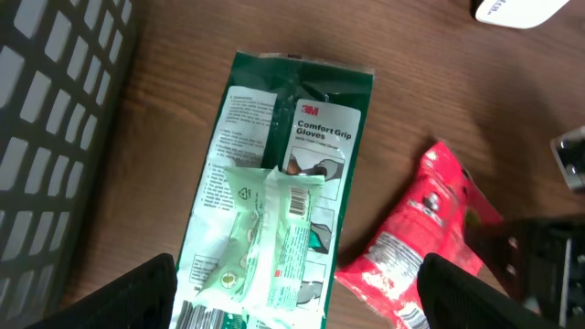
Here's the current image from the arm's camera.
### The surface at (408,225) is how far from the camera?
I'd estimate 263 mm.

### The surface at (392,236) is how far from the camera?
I'd estimate 263 mm.

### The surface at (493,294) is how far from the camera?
I'd estimate 67 mm.

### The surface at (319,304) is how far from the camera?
I'd estimate 248 mm.

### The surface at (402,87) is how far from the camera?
I'd estimate 322 mm.

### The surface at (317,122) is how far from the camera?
I'd estimate 272 mm.

